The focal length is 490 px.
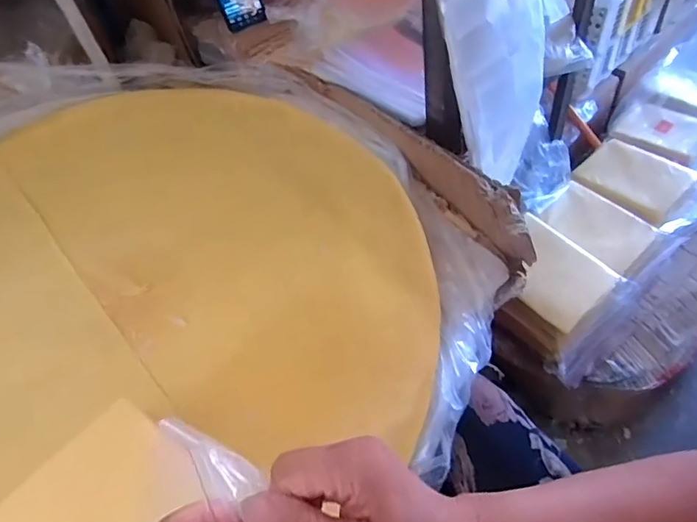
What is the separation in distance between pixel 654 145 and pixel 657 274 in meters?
0.497

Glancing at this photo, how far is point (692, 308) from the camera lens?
0.969m

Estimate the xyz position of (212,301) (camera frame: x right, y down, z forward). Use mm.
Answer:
(-174, 51, 662)

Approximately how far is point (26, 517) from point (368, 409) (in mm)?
320

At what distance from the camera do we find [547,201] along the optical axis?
0.970 metres

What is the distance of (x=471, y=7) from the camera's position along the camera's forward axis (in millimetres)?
467

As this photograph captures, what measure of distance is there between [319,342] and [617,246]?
0.653 metres

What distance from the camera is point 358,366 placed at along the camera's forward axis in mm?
598

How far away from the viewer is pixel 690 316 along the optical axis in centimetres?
96.6

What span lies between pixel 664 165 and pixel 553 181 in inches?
9.91

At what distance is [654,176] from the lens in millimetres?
1009

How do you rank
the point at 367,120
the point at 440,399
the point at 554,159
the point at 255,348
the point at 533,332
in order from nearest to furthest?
the point at 440,399, the point at 255,348, the point at 367,120, the point at 533,332, the point at 554,159

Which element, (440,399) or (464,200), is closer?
(440,399)

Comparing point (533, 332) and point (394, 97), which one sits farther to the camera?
point (533, 332)

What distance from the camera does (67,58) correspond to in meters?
0.906

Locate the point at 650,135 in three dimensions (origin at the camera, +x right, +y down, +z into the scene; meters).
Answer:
(0.851, -0.352, 1.297)

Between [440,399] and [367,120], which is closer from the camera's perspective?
[440,399]

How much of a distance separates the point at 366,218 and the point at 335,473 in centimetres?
45.8

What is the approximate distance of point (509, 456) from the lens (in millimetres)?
524

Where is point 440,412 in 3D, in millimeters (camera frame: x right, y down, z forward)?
(101, 161, 539)

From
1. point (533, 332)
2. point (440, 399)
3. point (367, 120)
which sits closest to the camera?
point (440, 399)

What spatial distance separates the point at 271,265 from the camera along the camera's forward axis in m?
0.679

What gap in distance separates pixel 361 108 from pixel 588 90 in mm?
876
